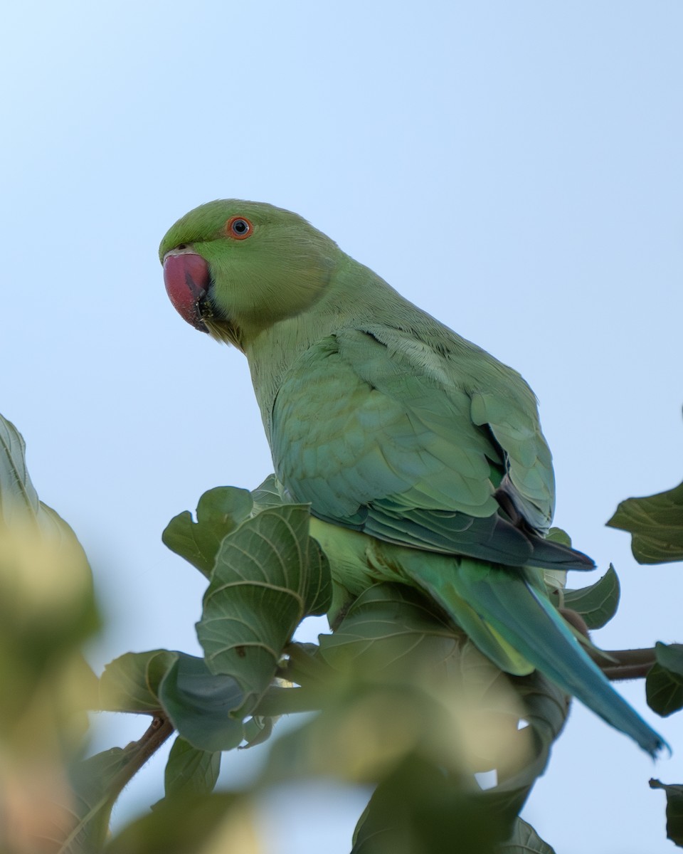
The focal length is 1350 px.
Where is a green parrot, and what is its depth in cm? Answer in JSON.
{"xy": [393, 438], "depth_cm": 40.8}
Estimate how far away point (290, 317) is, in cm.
51.7
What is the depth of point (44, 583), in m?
0.223
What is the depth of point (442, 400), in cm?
41.7
